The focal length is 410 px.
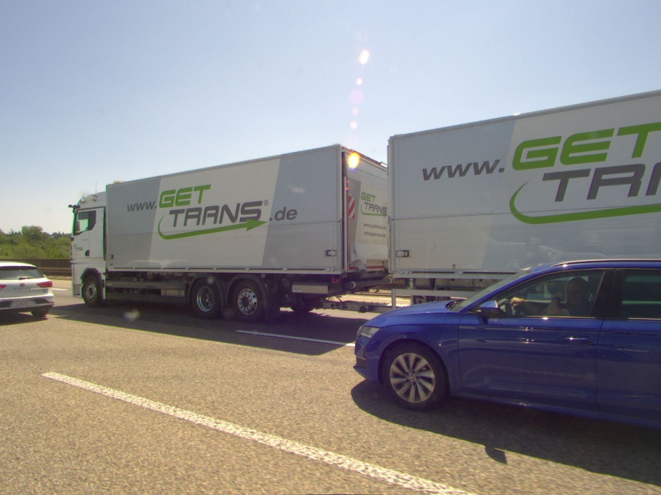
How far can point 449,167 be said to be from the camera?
272 inches

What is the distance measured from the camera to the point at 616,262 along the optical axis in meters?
3.57

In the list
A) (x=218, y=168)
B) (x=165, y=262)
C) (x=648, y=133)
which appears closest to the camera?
(x=648, y=133)

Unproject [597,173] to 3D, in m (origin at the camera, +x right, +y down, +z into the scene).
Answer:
(3.81, -1.02, 5.76)

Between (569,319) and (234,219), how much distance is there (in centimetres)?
765

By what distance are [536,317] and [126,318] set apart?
968cm

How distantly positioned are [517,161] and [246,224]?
227 inches

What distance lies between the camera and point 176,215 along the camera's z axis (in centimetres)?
1068

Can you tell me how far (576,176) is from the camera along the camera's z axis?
590 centimetres

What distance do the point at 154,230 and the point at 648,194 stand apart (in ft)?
35.1

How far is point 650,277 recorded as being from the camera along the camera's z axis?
3.19 meters

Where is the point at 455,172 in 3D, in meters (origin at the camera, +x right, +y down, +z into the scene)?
(2.10, -1.22, 6.85)

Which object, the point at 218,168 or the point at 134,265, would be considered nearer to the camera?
the point at 218,168

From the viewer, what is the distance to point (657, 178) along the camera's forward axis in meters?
5.40

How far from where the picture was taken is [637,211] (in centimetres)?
550

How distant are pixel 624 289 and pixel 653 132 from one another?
3514 millimetres

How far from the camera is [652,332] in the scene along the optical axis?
2982 mm

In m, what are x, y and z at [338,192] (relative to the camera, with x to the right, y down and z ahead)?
(0.16, -1.04, 8.03)

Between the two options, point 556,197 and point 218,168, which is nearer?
point 556,197

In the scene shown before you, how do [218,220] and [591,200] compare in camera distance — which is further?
[218,220]

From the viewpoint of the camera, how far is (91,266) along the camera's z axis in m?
12.8

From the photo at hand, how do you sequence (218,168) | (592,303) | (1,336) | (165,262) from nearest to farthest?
(592,303) → (1,336) → (218,168) → (165,262)

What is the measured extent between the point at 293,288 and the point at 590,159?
19.2 feet
